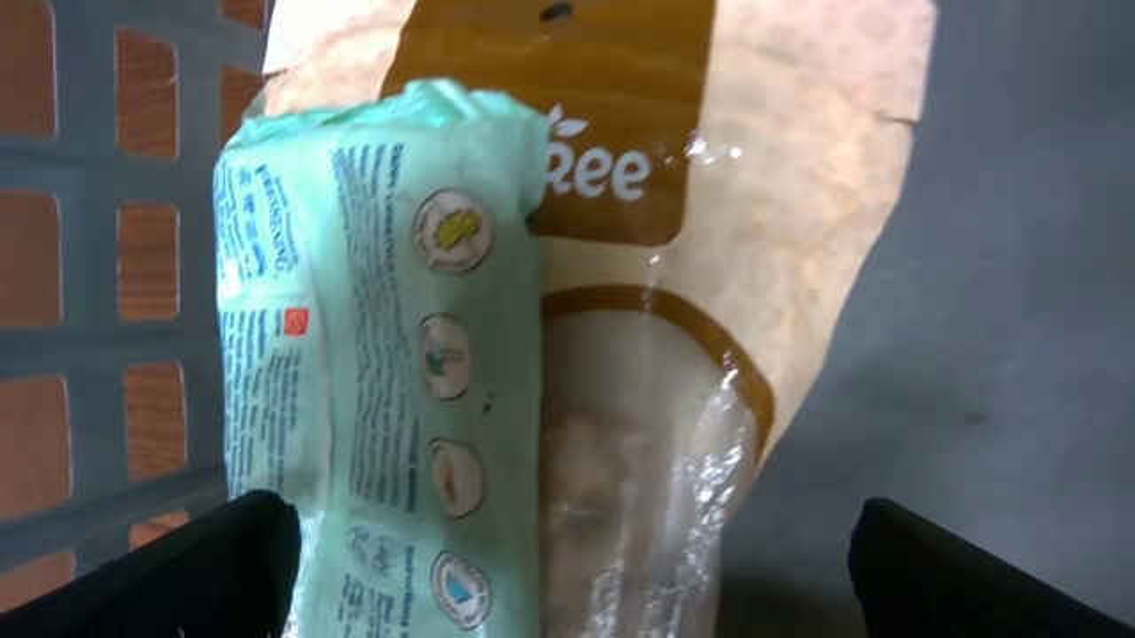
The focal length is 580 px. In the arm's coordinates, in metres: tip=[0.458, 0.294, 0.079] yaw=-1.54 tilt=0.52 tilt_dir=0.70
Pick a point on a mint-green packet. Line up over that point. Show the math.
Mint-green packet: at (383, 355)
Where the gripper would land: (590, 493)
Offset right in the picture: about -0.030 m
Offset up in the picture: about 0.027 m
Picture right, in the arm's axes = (cos(yaw), sin(yaw)) = (cos(-1.54), sin(-1.54)) = (0.031, -1.000)
Picture up, in the arm's axes = (-sin(yaw), cos(yaw)) = (1.000, 0.031)
Move = offset right * picture right + offset up * picture up = -0.030 * (0.031, -1.000) + 0.027 * (1.000, 0.031) = (0.026, 0.031) m
New position = tip + move = (0.458, 0.294) + (0.026, 0.031) = (0.484, 0.325) m
Length of the move = sqrt(0.026^2 + 0.031^2) = 0.040 m
Lined up before the move (within 0.02 m)? 0.040 >= 0.02, so no
